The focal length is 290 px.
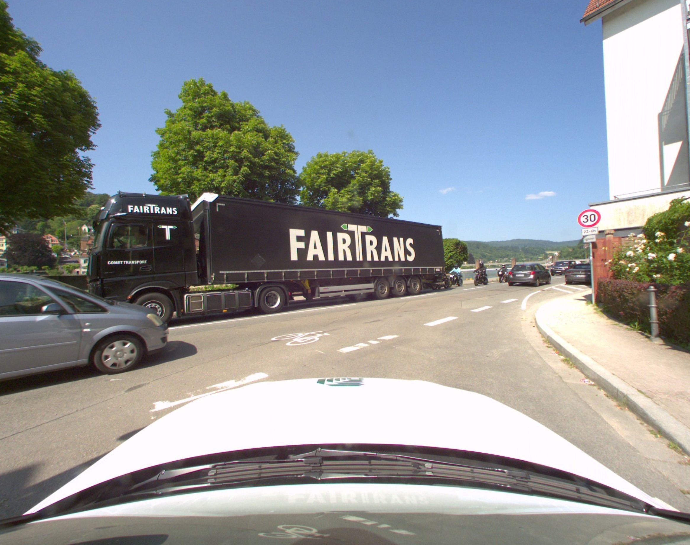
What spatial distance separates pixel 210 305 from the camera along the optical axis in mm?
8957

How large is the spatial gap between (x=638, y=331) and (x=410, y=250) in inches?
418

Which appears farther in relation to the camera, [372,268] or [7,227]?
[7,227]

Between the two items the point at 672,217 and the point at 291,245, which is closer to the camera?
the point at 672,217

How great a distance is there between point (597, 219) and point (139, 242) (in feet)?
45.7

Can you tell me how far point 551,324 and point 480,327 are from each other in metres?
1.42

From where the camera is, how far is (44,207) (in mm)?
13180

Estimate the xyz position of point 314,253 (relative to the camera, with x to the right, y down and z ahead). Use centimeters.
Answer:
(-126, -79, 1156)

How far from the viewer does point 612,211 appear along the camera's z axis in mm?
9334

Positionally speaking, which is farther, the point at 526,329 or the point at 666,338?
the point at 526,329

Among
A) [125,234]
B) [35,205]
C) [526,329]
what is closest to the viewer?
[526,329]

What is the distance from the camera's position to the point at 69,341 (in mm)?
3969

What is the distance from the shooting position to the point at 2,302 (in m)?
3.56

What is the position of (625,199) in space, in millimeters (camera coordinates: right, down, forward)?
(8862, -2270, 9321)

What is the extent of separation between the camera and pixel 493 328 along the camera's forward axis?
687 cm

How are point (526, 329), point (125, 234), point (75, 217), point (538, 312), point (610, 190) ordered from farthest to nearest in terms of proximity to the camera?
point (75, 217), point (610, 190), point (125, 234), point (538, 312), point (526, 329)

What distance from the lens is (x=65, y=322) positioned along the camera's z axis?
3.94 meters

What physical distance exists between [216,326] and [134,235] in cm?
359

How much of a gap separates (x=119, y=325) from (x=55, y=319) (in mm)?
771

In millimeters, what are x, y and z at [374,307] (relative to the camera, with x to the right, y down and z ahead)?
(1077, 1297, 10922)

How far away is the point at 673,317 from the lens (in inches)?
179

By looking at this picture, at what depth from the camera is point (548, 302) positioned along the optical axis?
10573 millimetres

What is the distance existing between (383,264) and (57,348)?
11976 mm
